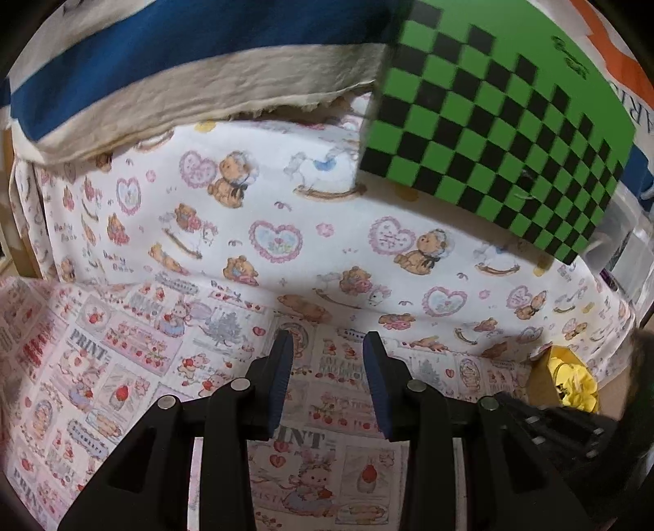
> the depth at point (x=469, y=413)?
Approximately 6.5 centimeters.
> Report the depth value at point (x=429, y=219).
Approximately 13.7 centimeters.
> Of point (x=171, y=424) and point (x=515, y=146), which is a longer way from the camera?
Point (x=515, y=146).
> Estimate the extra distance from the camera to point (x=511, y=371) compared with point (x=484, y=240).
Approximately 6.9 centimeters.
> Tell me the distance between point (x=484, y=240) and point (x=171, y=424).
Approximately 18.5 centimeters.
